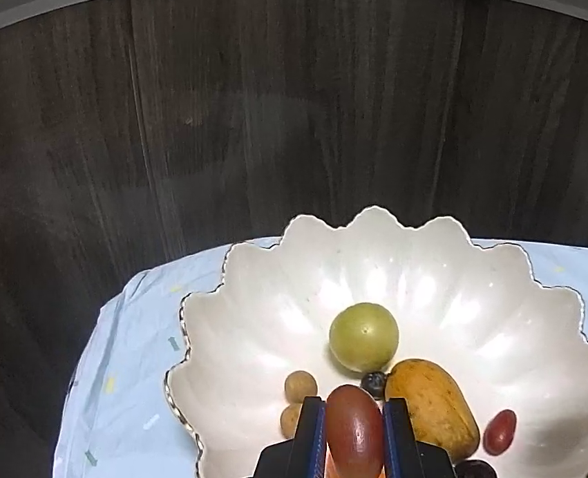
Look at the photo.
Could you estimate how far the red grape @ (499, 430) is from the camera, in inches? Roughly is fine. 9 in, roughly.
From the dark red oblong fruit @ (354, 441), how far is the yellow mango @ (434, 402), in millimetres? Roughly 149 mm in a straight line.
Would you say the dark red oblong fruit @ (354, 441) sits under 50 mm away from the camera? No
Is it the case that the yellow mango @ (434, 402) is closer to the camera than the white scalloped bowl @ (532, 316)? Yes
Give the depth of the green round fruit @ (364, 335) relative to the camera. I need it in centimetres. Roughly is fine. 27 cm or so.
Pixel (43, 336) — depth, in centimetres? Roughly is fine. Pixel (43, 336) sits about 40 cm away.
